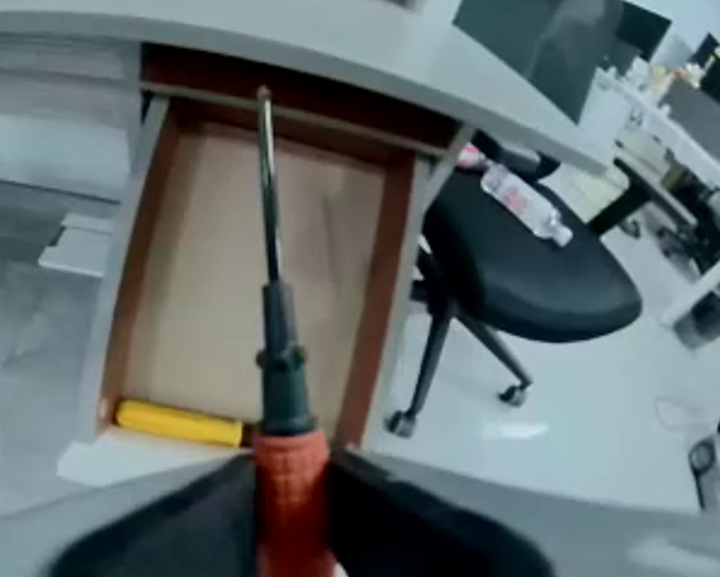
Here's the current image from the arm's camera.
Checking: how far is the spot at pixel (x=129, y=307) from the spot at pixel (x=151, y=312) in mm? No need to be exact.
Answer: Looks like 25 mm.
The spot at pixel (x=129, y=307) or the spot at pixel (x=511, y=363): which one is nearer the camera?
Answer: The spot at pixel (x=129, y=307) is closer to the camera.
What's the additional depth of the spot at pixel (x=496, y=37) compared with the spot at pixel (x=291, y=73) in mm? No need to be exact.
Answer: Around 494 mm deeper.
